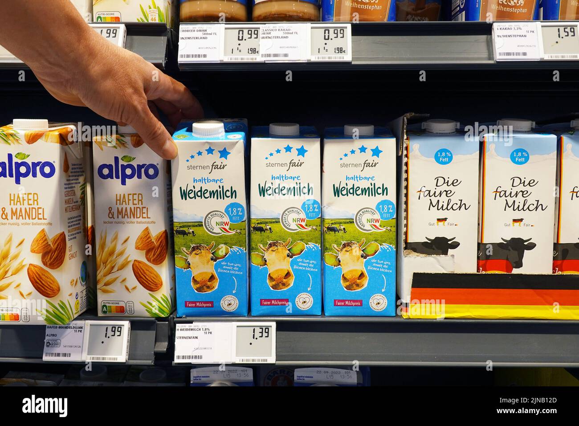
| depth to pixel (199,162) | 61.4 cm |
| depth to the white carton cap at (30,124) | 60.8 cm |
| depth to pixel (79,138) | 62.8 cm |
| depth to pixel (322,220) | 63.7 cm |
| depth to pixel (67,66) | 54.9 cm |
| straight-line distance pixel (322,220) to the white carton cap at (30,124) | 31.5 cm |
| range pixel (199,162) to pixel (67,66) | 15.3 cm |
